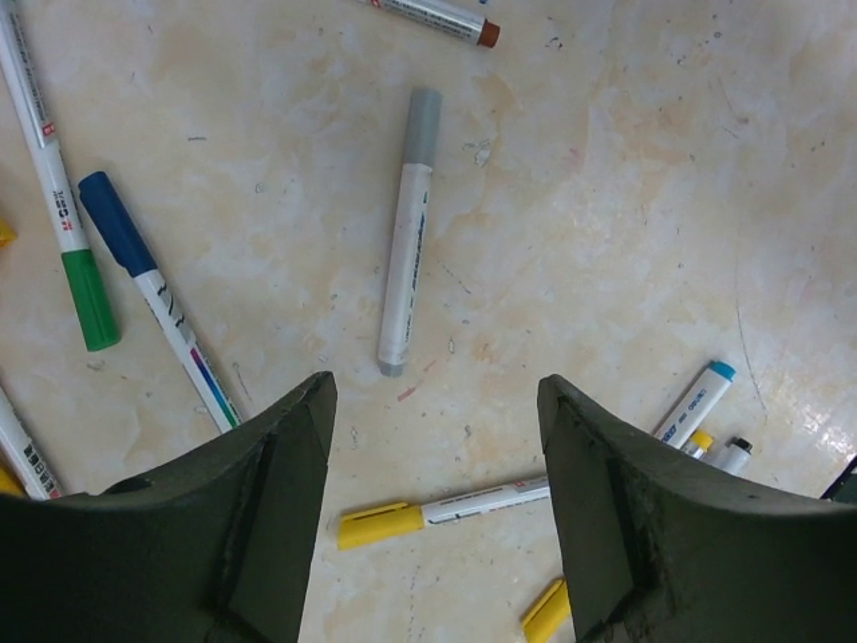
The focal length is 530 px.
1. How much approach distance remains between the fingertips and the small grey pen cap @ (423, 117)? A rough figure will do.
About 13 cm.
